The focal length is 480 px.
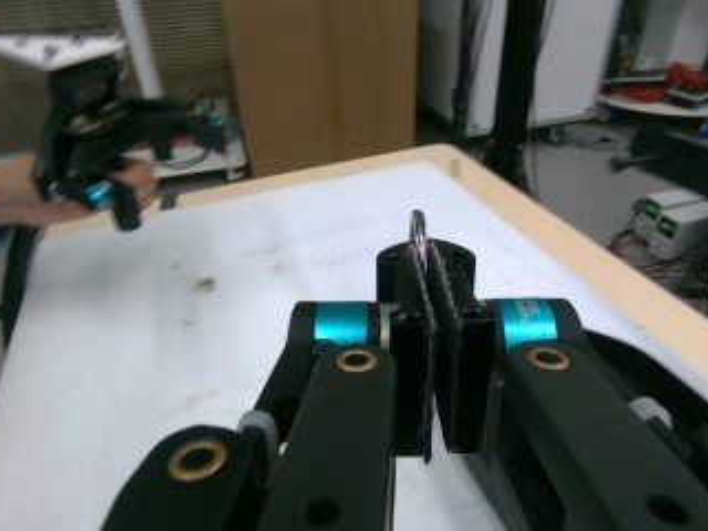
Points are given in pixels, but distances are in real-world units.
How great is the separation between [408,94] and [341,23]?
430 millimetres

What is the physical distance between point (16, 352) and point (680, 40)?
337.5 cm

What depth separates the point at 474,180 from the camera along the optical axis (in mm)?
694

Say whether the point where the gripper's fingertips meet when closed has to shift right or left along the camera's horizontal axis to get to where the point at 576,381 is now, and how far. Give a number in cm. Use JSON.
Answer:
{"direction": "right", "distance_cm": 1.7}

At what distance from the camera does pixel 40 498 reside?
0.308 metres

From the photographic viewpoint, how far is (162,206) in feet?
2.153

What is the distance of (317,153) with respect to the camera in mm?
2126

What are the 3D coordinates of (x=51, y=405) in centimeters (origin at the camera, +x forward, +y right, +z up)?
(37.0, -22.9, -10.7)

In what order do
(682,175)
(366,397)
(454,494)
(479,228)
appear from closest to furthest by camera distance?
1. (366,397)
2. (682,175)
3. (454,494)
4. (479,228)

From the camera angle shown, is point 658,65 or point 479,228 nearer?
point 479,228

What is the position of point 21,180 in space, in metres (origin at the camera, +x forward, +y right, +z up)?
(0.397, -0.270, 0.069)

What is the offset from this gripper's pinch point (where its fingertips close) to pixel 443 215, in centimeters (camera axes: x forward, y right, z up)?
(46.5, 9.5, 6.9)

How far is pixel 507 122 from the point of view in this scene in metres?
1.453

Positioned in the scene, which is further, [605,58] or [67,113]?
[605,58]

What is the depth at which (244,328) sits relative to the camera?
431mm

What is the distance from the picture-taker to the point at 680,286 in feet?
4.876

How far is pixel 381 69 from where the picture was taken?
204.0 cm

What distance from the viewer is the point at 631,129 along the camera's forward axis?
2653 millimetres

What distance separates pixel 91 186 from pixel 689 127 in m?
3.162

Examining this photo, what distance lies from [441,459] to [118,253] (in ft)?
1.369

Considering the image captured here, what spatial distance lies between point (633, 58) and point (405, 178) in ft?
9.673

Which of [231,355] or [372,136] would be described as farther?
[372,136]

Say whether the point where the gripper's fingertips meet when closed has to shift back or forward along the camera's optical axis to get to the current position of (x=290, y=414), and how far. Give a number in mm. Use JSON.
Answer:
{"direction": "back", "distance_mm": 35}

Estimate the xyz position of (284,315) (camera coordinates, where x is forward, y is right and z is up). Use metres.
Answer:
(0.443, -0.064, -0.046)

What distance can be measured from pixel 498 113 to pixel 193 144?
1.257m

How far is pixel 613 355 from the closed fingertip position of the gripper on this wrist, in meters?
0.305

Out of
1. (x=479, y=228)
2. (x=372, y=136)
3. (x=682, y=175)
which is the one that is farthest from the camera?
(x=372, y=136)
